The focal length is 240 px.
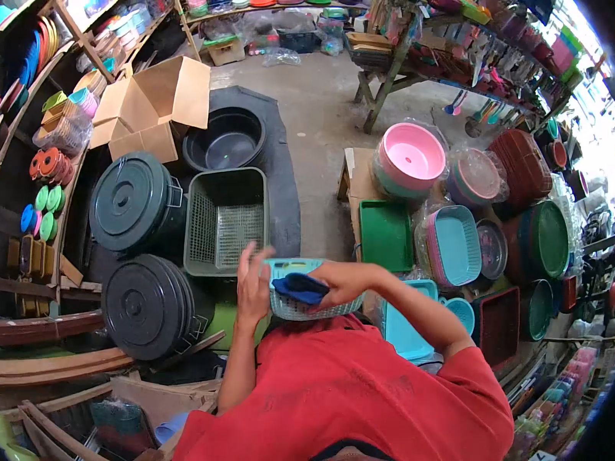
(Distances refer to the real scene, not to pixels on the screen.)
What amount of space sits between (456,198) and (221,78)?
2.372m

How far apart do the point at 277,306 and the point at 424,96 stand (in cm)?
298.9

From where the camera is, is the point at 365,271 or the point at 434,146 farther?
the point at 434,146

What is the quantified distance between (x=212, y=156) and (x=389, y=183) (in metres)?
1.173

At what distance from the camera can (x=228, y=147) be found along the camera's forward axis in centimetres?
153.1

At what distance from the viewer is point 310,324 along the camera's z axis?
0.531m

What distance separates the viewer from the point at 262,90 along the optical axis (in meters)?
1.899

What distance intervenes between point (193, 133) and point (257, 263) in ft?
4.092

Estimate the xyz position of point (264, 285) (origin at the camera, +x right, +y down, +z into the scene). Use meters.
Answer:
(-0.082, 0.105, 0.442)

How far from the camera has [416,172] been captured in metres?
0.926

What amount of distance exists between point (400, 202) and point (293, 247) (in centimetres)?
73.5

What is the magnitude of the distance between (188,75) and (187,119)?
17.57 inches

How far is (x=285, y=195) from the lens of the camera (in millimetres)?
1667

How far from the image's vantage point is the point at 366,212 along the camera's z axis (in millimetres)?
1243

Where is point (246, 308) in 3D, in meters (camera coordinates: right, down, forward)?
(-0.117, 0.154, 0.438)

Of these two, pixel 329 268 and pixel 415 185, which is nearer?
pixel 329 268

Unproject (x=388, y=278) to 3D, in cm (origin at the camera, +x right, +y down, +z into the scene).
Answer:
(13.9, 8.2, 38.3)

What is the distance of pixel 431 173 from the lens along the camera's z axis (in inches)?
37.24

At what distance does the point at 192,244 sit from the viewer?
1158 mm

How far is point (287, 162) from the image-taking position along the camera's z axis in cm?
174.7
